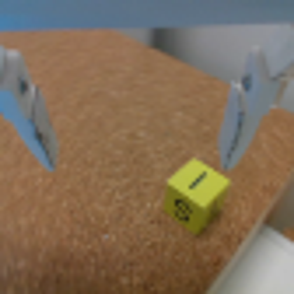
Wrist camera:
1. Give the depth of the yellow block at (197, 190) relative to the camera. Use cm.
25.7 cm
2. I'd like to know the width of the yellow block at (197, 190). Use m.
0.036 m
